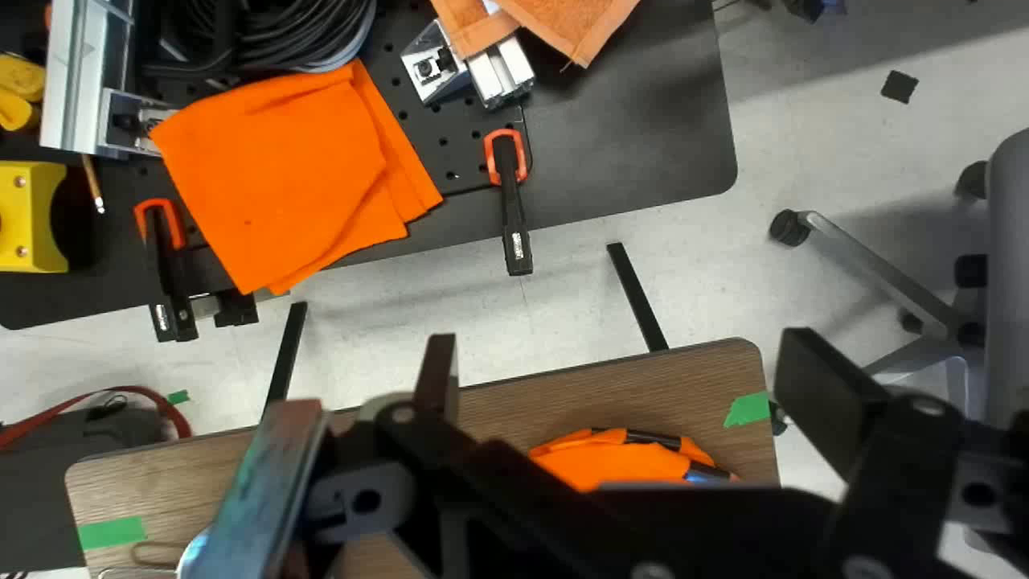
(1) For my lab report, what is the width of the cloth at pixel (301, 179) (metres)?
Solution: about 0.170 metres
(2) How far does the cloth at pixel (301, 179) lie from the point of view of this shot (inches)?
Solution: about 17.6 inches
